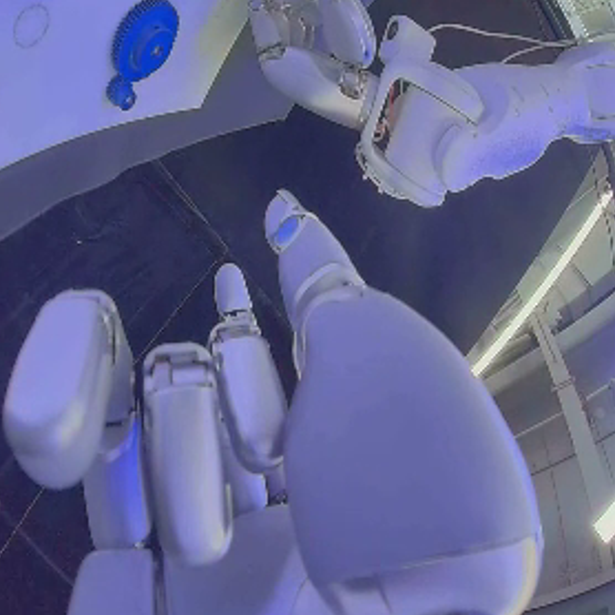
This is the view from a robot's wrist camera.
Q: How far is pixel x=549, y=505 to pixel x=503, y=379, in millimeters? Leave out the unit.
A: 1009
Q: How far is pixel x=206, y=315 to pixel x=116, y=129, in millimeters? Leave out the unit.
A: 661
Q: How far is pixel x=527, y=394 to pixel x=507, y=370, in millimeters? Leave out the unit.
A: 283
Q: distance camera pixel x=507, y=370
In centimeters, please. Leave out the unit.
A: 235.9
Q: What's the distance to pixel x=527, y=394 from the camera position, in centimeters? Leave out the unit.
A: 212.0
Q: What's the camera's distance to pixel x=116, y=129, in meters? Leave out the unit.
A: 0.246
